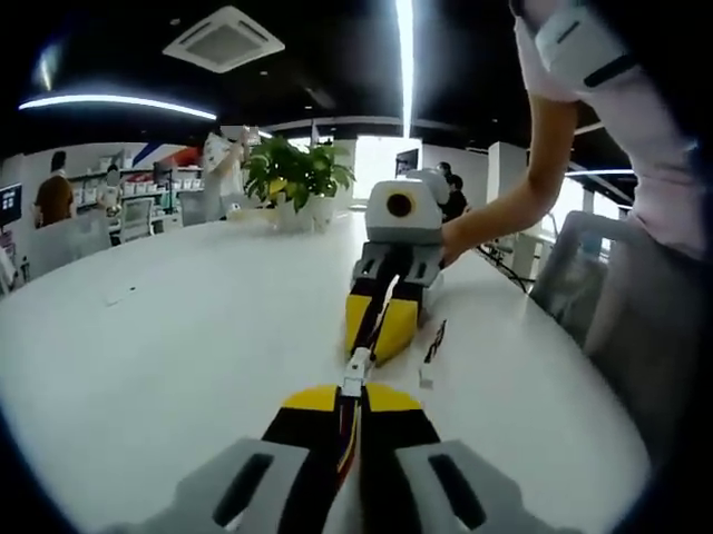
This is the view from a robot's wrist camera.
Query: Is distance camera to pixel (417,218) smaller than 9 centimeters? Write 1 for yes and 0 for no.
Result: 0
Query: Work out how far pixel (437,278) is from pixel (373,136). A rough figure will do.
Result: The distance from pixel (437,278) to pixel (373,136) is 572 centimeters.
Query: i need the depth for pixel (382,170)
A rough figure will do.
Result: The depth of pixel (382,170) is 503 centimeters.
